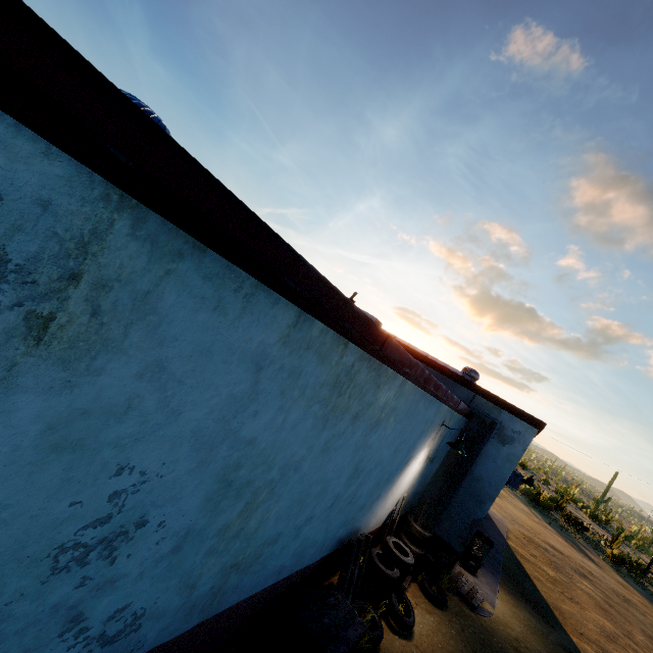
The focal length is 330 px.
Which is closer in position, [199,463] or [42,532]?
[42,532]

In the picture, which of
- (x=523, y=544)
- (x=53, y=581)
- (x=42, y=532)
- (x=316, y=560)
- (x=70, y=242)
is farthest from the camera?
(x=523, y=544)

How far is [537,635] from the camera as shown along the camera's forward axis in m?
9.12

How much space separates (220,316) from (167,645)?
333 cm

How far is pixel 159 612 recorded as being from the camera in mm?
2670

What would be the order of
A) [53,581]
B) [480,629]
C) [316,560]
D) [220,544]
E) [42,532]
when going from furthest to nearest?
[480,629], [316,560], [220,544], [53,581], [42,532]

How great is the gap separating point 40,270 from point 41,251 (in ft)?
0.23

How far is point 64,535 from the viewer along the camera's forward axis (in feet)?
5.64

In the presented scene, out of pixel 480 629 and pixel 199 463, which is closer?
pixel 199 463

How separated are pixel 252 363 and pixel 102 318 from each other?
3.07ft

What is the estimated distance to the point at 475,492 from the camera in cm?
920

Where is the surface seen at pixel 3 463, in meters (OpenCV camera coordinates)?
(-1.34, 0.57, 1.36)

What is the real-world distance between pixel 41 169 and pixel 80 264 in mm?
330

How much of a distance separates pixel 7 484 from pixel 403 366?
3.37m

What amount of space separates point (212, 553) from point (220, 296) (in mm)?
2444

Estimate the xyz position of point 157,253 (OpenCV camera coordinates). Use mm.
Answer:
(-737, -318, 1425)

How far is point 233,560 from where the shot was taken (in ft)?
10.4

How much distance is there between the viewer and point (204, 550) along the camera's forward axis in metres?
2.73

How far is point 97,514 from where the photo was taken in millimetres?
1808

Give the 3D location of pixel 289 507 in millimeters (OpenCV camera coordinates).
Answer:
(-405, 1970, 3551)

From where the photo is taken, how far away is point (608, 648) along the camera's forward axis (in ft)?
36.4

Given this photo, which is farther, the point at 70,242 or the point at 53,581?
the point at 53,581

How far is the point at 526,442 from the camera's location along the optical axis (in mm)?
9000
